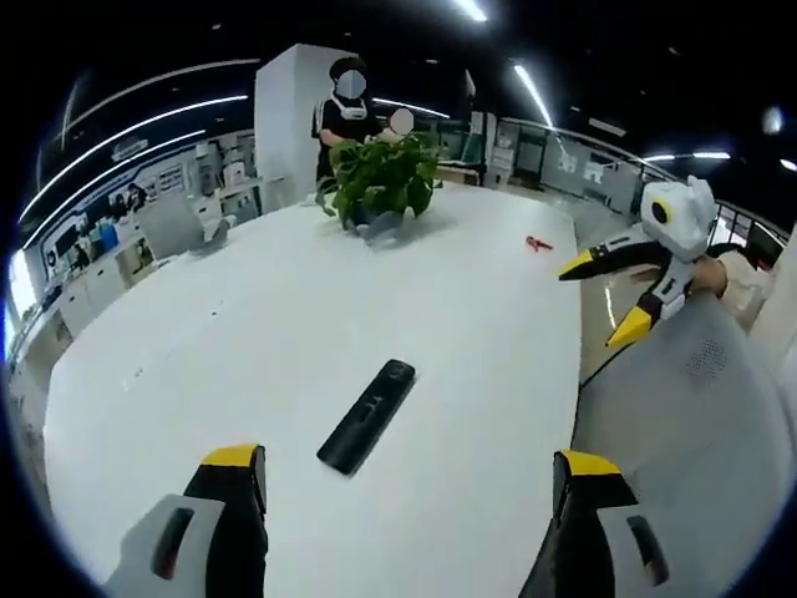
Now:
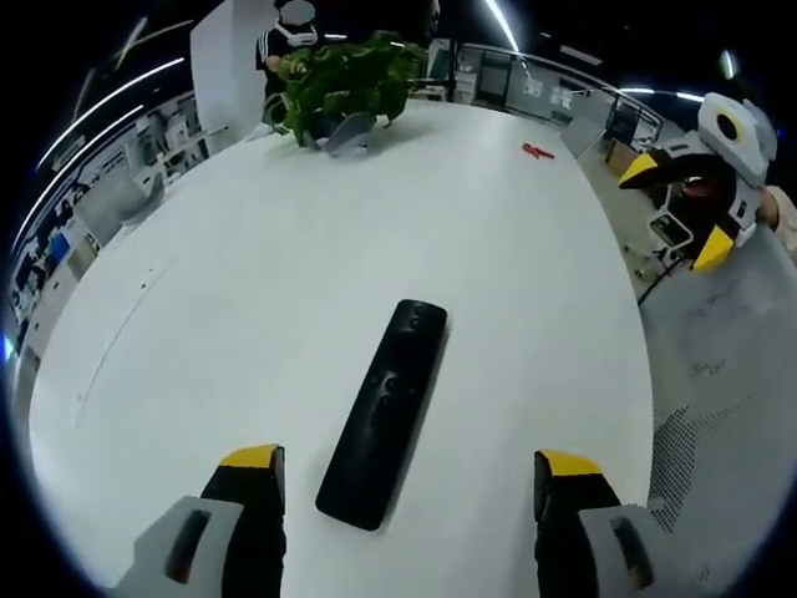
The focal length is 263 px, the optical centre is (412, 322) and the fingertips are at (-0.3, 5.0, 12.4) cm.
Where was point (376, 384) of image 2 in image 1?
[366, 402]
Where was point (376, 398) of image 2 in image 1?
[365, 408]
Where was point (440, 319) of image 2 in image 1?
[410, 373]
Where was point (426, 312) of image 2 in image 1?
[403, 367]
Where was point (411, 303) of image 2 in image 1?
[396, 362]
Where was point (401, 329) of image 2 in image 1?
[387, 375]
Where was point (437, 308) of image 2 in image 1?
[410, 367]
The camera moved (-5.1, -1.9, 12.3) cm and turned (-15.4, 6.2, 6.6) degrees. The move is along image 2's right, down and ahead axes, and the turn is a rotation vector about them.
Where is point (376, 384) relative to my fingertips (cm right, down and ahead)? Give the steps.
In image 1: (366, 402)
Lens distortion: too large to triangulate
Depth by eye ≈ 15.0 cm
Right of the camera ≈ -2.1 cm
Down from the camera ≈ 3.7 cm
From the fingertips = (right, down, depth) - fingertips = (-2.1, 3.7, 15.0) - (-0.3, 5.0, 12.4) = (-1.8, -1.3, 2.6) cm
If I closed now, would that point be between the fingertips? no
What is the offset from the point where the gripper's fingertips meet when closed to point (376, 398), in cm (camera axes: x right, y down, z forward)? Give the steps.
In image 1: (365, 408)
Lens distortion: too large to triangulate
Depth by eye ≈ 14.5 cm
Right of the camera = (x - centre x) × depth / focal length = (376 - 412) × 14.5 / 263 = -2.0 cm
Down from the camera = (y - centre y) × depth / focal length = (398 - 322) × 14.5 / 263 = 4.2 cm
From the fingertips = (right, down, depth) - fingertips = (-2.0, 4.2, 14.5) - (-0.3, 5.0, 12.4) = (-1.7, -0.8, 2.1) cm
If I closed now, would that point be between the fingertips? no
